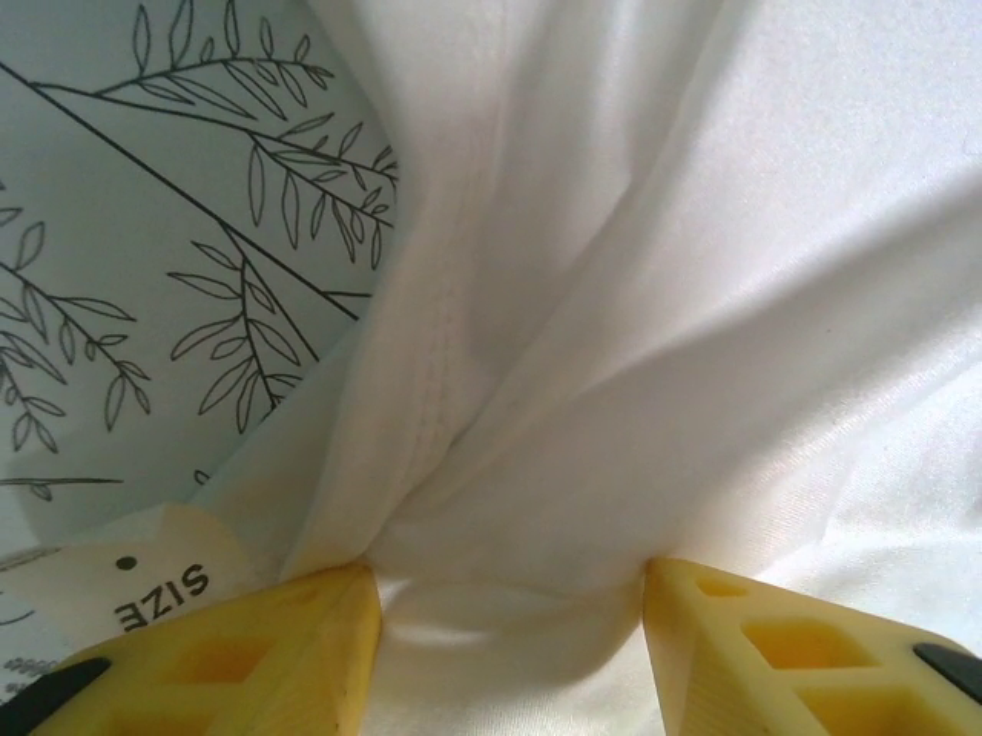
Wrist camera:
Measured from the fingertips, the white cloth at (672, 321) is 2.0 inches away.
